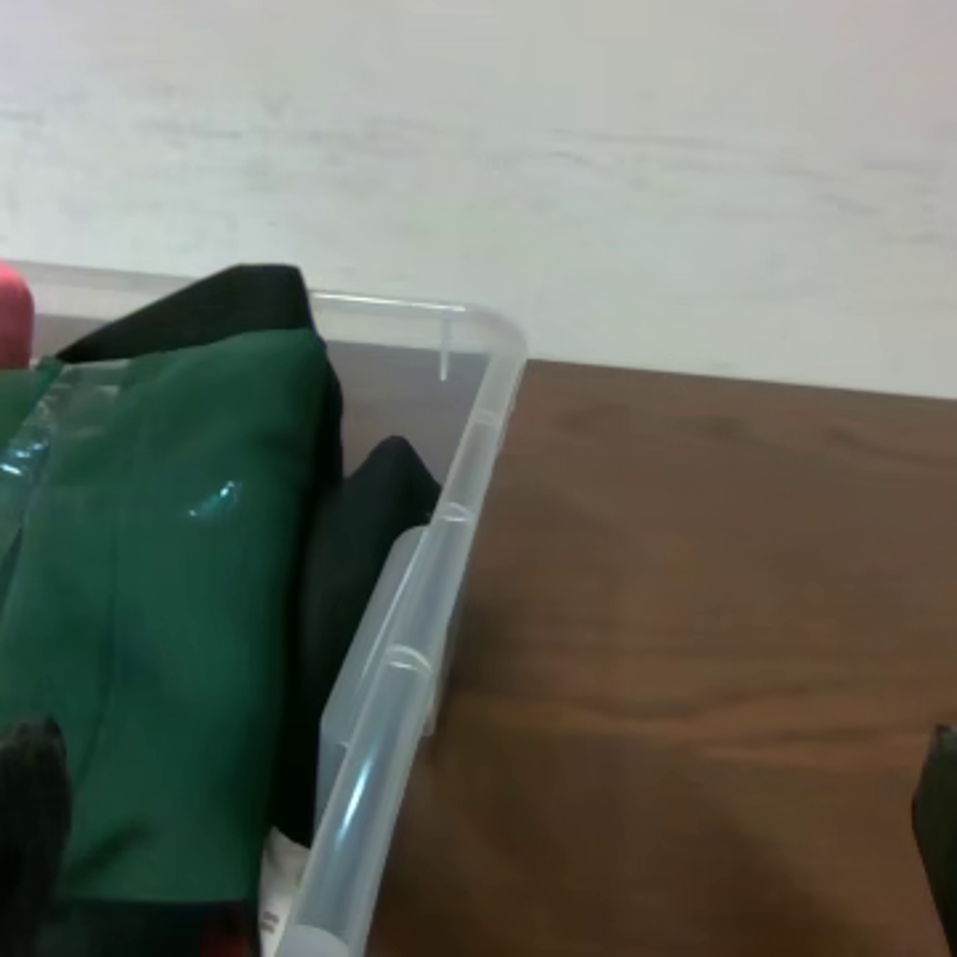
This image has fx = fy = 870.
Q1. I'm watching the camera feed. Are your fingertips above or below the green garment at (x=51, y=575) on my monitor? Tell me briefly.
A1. The fingertips appear below the green garment at (x=51, y=575) in the image.

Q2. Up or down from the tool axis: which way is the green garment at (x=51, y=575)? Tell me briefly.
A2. Move down.

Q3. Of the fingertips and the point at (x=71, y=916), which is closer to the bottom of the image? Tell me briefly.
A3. The point at (x=71, y=916) is closer to the bottom edge than the fingertips.

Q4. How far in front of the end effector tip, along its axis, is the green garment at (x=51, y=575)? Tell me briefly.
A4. 0.085 metres more.

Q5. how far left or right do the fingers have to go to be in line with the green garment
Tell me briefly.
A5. Roughly 0.094 metres to the left for the green garment.

